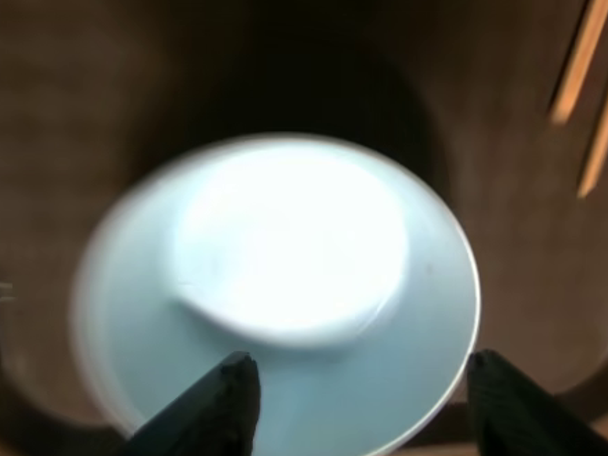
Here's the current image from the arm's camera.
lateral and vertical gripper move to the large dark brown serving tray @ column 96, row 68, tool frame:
Left 8.8 cm / up 5.1 cm
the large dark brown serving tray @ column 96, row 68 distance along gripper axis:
8.5 cm
